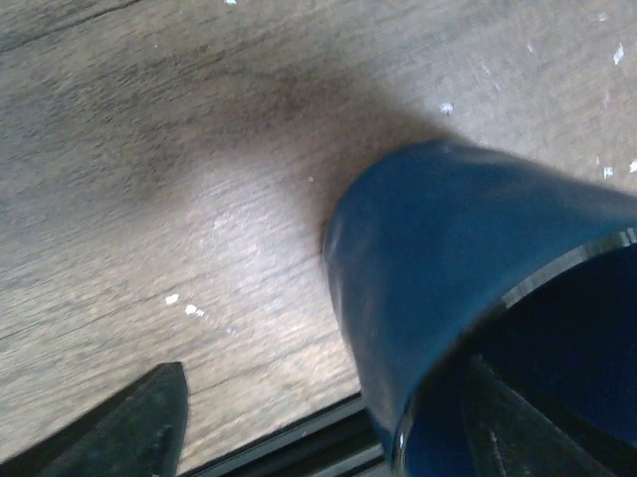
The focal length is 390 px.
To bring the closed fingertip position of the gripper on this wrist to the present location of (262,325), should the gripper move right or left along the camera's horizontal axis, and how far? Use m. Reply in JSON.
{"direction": "left", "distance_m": 0.026}

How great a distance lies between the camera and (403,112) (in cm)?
13.5

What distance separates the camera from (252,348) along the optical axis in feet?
0.547

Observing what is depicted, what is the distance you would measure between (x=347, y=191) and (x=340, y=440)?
0.465 ft

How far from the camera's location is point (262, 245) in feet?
0.479

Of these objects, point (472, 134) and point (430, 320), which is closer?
point (430, 320)

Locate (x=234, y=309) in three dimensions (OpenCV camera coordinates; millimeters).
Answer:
(-35, 27, 156)

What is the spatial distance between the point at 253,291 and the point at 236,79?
7.8 centimetres

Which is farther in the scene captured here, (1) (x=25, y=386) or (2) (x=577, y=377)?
(1) (x=25, y=386)

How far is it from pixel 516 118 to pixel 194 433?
0.195 m

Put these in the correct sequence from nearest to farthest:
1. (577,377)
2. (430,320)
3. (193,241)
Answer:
(430,320) < (577,377) < (193,241)

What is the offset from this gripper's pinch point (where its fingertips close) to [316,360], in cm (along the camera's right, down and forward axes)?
(-0.4, 1.9, 8.3)

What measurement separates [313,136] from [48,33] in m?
0.079

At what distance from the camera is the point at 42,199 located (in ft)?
0.399

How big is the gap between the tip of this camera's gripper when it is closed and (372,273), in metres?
0.030

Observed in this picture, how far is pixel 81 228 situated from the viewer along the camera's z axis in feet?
0.422

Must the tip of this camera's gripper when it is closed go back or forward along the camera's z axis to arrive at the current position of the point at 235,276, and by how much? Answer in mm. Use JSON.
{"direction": "forward", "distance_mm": 54}

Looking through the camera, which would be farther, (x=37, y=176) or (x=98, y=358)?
(x=98, y=358)

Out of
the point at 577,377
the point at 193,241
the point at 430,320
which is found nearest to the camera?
the point at 430,320

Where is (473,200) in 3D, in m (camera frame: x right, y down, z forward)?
(0.034, -0.009, 0.089)

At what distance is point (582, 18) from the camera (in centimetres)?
13.3

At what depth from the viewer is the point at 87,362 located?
152 mm

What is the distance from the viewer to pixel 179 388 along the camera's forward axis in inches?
3.34

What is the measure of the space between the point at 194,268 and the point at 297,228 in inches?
1.61

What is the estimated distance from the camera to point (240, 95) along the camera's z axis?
121 mm

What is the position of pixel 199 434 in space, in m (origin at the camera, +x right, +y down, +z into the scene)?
(-0.058, 0.092, 0.184)

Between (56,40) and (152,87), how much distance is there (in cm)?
2.6
